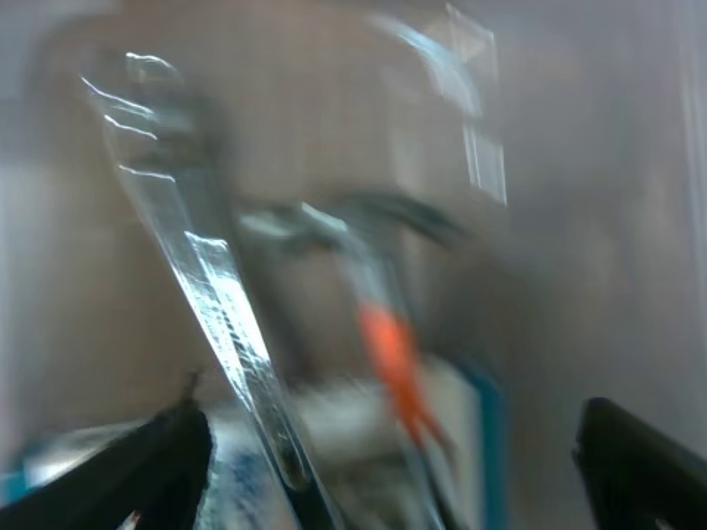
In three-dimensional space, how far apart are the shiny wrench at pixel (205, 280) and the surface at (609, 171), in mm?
Just about 176 mm.
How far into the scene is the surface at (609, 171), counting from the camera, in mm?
Close to 205 mm.
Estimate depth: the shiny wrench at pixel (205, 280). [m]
Maybe 0.150 m.
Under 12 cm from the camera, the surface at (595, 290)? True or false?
false
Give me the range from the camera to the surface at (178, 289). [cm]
14.8 cm.
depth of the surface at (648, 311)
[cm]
About 21.4 cm from the camera.
